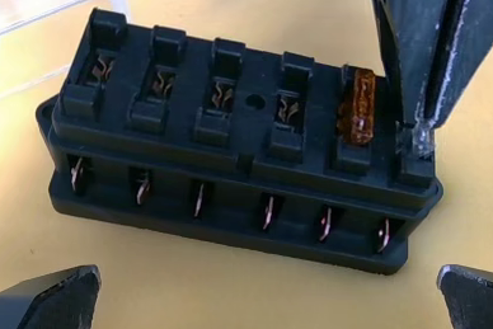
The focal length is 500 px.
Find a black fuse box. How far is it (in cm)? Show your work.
Pixel: (220, 141)
Edge pixels: (79, 46), (445, 115)
Size in pixels = √((445 − 79)² + (115 − 46)²) = 372 px
Actual size ≈ 8.4 cm
Depth = focal length × actual size ÷ size in pixels = 500 × 8.4 ÷ 372 = 11.3 cm
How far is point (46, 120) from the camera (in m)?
0.129
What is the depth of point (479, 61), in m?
0.099
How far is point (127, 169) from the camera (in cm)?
12.0
